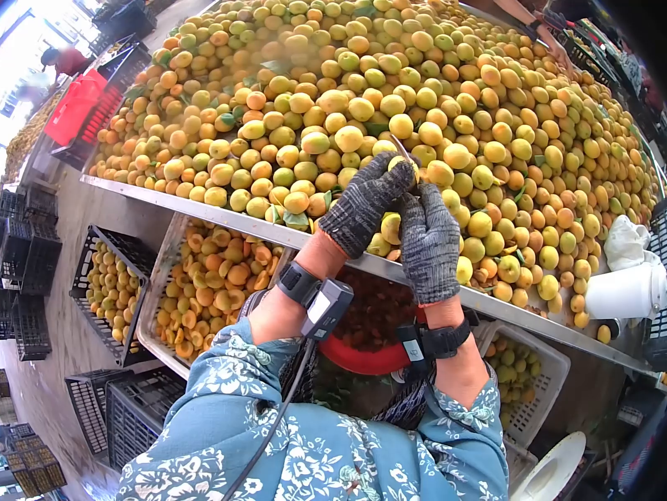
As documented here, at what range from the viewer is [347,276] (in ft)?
2.29

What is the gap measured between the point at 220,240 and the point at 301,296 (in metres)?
0.43

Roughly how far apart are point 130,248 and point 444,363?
1.02 m

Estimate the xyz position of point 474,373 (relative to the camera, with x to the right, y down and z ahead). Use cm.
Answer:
(17.1, 13.9, 24.5)

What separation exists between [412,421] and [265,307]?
0.29 metres

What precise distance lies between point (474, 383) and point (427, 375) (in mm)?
71

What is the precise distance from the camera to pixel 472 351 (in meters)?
0.25

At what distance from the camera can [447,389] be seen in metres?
0.26

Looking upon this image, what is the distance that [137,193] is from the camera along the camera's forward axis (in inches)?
16.90

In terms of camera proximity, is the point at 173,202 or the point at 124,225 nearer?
the point at 173,202

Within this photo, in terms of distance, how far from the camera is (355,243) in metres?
0.28

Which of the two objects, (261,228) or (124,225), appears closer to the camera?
(261,228)

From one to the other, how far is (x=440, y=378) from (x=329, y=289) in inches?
7.15

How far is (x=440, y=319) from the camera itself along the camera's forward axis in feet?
0.84

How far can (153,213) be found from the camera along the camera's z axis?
85.0 centimetres

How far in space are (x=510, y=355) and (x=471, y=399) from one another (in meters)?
0.49

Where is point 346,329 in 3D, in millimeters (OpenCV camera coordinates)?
(37, 204, 649)

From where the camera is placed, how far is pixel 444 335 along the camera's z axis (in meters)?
0.25

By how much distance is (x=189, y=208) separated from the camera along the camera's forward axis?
16.00 inches

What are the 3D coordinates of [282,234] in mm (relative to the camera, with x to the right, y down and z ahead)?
(-76, -25, 379)
